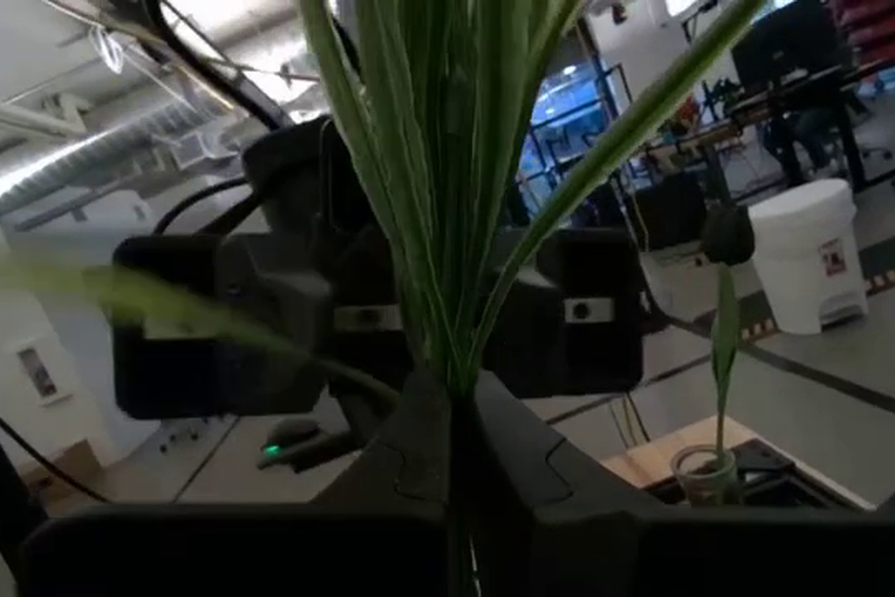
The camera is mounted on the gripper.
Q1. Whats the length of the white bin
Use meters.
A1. 0.68 meters.

